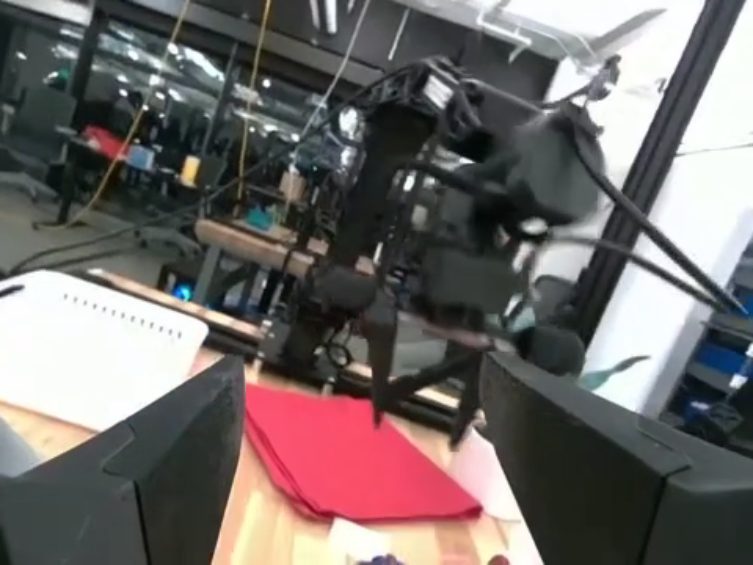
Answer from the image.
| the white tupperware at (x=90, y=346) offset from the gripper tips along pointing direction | 289 millimetres |
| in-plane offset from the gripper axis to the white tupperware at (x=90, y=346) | Left 201 millimetres, down 137 millimetres |
